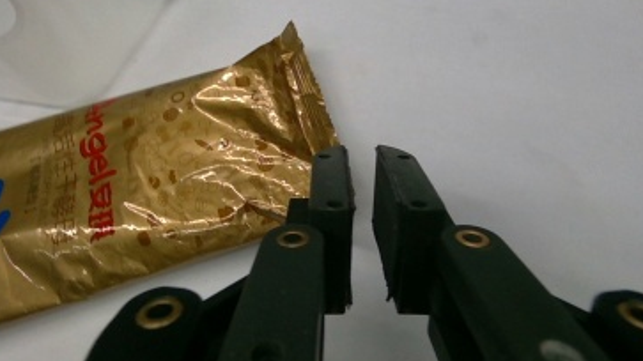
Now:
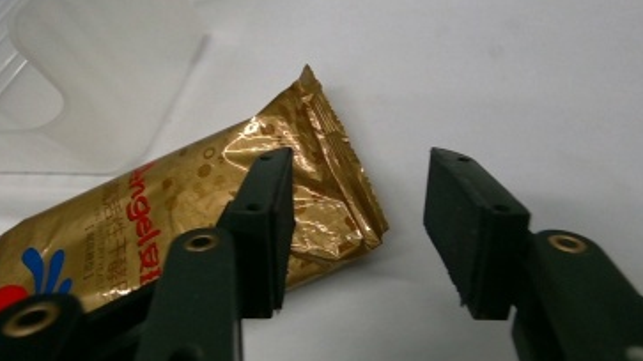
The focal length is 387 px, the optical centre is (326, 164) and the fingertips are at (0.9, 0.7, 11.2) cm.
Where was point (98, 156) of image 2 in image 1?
[51, 86]
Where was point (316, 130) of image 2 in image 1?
[292, 89]
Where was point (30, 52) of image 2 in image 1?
out of view
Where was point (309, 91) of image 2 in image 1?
[289, 49]
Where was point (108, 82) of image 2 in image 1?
[72, 7]
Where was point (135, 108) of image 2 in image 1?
[99, 40]
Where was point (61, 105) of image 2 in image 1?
[12, 21]
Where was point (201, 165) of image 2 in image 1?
[167, 108]
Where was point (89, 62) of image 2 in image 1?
out of view
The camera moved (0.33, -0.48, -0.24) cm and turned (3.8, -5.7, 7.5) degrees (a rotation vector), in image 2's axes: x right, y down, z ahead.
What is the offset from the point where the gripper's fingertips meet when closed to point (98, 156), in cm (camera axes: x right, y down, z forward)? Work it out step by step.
In image 1: (51, 86)
Lens distortion: small
Without the rotation = (51, 86) rotated by (-3.8, 5.7, -7.5) degrees = (102, 148)
Parallax in y = 148 - 156 = -8 px, too small to triangulate
Estimated depth ~ 20.2 cm
Right of the camera ~ -12.1 cm
Down from the camera ~ -0.4 cm
From the fingertips = (right, down, depth) - fingertips = (-12.1, -0.4, 20.2) - (0.9, 0.7, 11.2) = (-13.0, -1.1, 9.0) cm
Between the fingers? no
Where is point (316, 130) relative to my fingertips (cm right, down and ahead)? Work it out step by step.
In image 1: (292, 89)
Lens distortion: small
Without the rotation = (292, 89) rotated by (-3.8, 5.7, -7.5) degrees = (323, 118)
Parallax in y = 118 - 130 = -12 px
Pixels from centre = 118 - 164 = -46 px
Depth = (focal length * move down - pixels from centre * move ahead) / parallax = (387 * (-0.48) - (-46) * (-0.24)) / (-12) = (-185.76 - 11.04) / (-12) = -196.8 / (-12) = 16.4 cm
Right of the camera = (x - centre x) * depth / focal length = (316 - 326) * 16.4 / 387 = -0.4 cm
Down from the camera = (y - centre y) * depth / focal length = (130 - 164) * 16.4 / 387 = -1.4 cm
From the fingertips = (right, down, depth) - fingertips = (-0.4, -1.4, 16.4) - (0.9, 0.7, 11.2) = (-1.3, -2.1, 5.2) cm
Between the fingers? no
